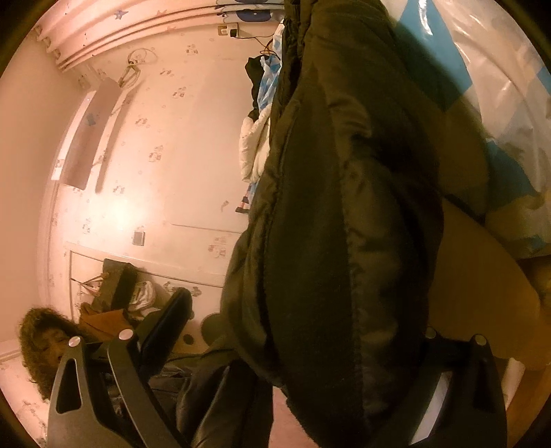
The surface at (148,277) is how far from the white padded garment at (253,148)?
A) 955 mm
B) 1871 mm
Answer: A
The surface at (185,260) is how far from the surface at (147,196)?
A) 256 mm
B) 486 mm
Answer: B
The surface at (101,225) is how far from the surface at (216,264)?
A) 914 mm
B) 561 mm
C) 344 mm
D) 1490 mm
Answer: A
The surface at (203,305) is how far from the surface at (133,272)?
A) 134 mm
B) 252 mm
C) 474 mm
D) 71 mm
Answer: C
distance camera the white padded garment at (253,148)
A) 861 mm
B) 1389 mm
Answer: A
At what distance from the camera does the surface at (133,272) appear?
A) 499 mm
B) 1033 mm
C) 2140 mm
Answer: B
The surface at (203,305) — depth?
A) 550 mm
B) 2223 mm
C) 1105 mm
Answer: C
